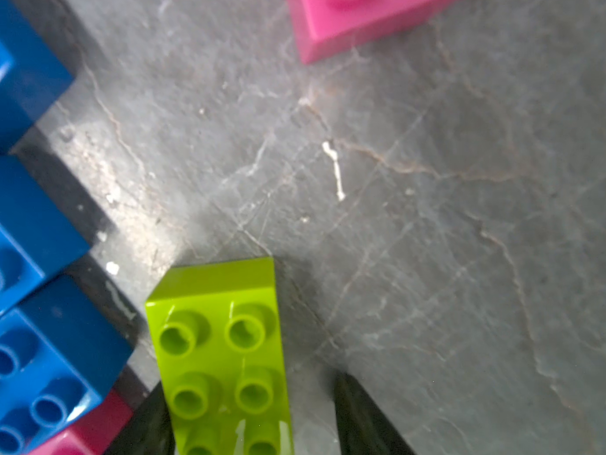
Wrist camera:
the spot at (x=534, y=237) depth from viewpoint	9.4 centimetres
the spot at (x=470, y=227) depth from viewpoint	9.1 centimetres
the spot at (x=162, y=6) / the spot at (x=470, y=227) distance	9.8 centimetres
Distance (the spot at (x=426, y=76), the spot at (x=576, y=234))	6.0 centimetres
